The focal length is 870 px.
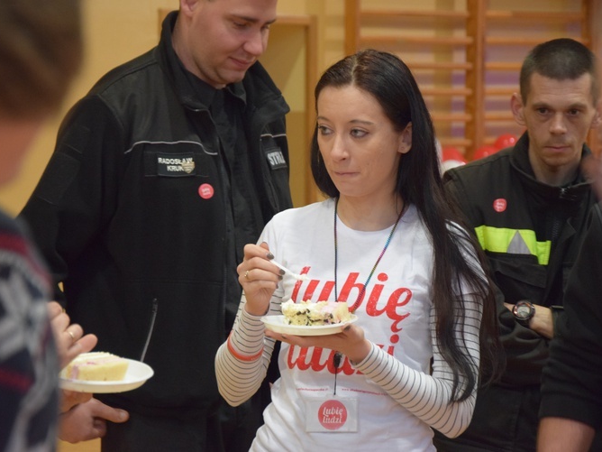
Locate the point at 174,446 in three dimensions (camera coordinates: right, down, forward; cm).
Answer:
(-40, 70, 277)

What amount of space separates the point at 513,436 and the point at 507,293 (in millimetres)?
521

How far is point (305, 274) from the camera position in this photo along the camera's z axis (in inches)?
93.0

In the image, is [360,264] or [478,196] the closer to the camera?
[360,264]

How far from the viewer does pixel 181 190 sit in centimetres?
283

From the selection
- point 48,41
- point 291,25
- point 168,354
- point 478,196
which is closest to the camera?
point 48,41

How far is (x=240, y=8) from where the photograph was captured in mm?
2991

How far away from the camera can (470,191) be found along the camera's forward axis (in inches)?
135

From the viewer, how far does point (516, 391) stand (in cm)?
320

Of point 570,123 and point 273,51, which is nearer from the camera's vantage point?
point 570,123

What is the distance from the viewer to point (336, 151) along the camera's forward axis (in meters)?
2.44

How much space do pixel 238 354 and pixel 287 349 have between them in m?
0.13

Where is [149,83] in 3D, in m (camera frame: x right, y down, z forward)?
(-0.51, -0.48, 2.93)

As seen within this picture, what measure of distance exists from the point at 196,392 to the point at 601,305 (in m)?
1.38

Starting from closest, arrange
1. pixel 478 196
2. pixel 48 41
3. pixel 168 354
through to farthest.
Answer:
pixel 48 41, pixel 168 354, pixel 478 196

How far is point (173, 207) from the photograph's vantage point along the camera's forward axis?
2822 millimetres

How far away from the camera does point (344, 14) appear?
6.58 metres

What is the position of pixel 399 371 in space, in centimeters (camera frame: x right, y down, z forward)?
(25, 36, 216)

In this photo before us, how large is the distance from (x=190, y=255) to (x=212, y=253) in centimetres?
7

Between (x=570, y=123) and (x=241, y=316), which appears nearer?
(x=241, y=316)

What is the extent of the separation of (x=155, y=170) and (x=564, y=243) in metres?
1.53

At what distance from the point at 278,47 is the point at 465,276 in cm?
446

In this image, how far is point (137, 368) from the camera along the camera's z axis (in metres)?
1.98
